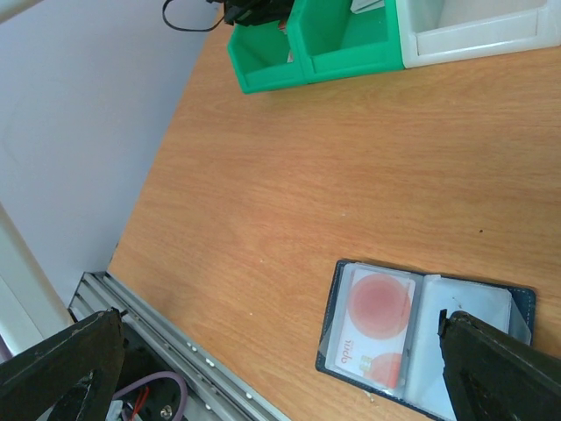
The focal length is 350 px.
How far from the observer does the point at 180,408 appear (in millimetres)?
395

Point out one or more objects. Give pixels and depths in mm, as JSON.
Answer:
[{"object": "card holder", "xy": [473, 303], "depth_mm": 247}]

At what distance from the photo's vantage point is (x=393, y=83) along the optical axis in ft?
1.22

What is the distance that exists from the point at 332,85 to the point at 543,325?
12.75 inches

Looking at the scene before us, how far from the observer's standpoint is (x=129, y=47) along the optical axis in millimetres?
668

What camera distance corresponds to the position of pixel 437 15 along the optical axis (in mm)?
344

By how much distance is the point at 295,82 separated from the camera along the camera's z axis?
0.42 metres

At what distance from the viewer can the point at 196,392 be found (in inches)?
15.77

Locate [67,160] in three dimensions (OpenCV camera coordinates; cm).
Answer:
(-39.1, -8.9, 63.3)

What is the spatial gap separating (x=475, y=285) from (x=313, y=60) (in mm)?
283

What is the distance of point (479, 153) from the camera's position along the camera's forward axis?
29.0cm

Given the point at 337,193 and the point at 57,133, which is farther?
the point at 57,133

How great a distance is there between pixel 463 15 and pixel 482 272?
253 millimetres

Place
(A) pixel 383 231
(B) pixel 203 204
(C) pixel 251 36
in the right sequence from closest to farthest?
(A) pixel 383 231 → (C) pixel 251 36 → (B) pixel 203 204

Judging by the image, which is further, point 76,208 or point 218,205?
point 76,208

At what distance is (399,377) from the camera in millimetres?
264

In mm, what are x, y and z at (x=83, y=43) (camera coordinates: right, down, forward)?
(-350, -296, 614)

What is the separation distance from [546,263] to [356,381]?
0.551 ft
